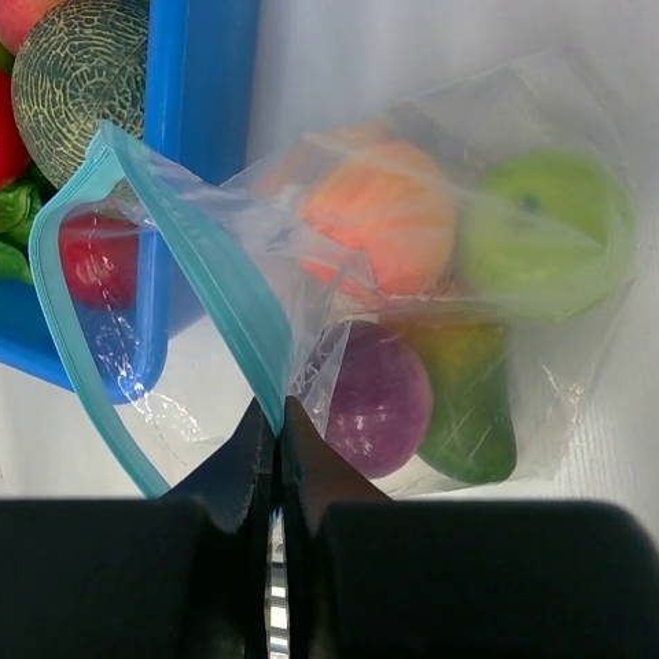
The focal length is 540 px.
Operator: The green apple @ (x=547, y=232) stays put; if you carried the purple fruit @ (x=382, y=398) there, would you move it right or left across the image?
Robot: right
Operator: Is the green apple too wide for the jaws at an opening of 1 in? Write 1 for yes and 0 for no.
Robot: 1
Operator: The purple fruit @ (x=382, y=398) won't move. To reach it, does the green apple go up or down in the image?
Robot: down
